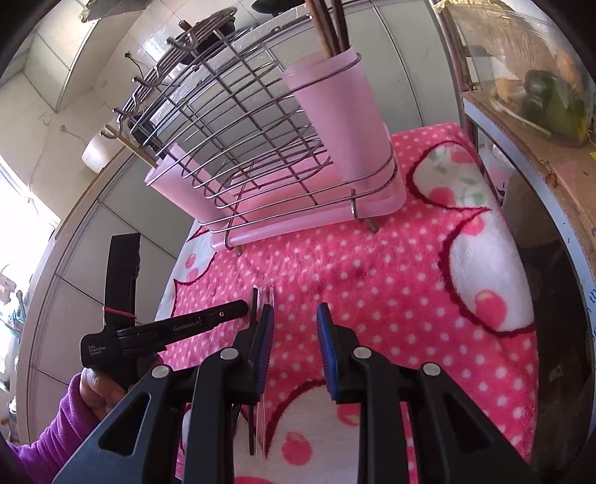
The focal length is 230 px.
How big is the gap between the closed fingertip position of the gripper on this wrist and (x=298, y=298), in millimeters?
101

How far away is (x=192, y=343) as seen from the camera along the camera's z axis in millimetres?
270

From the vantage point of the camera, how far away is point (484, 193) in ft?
0.541

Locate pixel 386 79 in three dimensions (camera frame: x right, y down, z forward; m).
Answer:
(0.309, -0.597, 0.576)

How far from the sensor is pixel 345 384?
0.219 ft

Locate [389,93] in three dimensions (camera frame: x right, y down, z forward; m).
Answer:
(0.327, -0.565, 0.620)

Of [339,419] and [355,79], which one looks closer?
[355,79]

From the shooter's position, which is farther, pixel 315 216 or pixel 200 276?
pixel 200 276

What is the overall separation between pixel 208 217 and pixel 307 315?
18.1 centimetres

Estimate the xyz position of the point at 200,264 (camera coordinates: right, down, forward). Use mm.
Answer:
(-164, 19, 367)

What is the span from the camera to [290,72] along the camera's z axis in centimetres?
12.4

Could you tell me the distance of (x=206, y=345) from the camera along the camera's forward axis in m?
0.256

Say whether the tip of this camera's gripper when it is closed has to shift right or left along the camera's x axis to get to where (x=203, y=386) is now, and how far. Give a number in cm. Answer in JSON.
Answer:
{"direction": "left", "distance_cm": 3.0}

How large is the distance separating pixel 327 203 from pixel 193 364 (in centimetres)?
25.4

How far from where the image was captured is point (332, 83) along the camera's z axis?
0.118m

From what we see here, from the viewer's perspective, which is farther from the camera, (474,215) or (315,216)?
(315,216)

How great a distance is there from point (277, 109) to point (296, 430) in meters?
0.899

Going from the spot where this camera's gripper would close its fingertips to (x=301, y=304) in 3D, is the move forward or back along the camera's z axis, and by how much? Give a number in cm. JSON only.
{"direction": "forward", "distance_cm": 9.7}

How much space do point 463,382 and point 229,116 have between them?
3.217 feet

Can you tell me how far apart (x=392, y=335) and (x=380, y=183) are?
0.132m

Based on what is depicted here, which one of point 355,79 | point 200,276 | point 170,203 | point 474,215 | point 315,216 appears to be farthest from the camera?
point 170,203

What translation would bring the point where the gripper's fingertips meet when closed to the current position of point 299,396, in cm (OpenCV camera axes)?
(0.1, 8.8, 4.3)

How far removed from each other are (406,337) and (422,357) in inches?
0.86

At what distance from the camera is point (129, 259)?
0.155 meters

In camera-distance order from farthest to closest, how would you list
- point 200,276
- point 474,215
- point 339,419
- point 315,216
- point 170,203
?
point 170,203 > point 200,276 > point 315,216 > point 474,215 > point 339,419

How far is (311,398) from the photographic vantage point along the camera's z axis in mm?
165

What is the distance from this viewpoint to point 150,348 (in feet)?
0.447
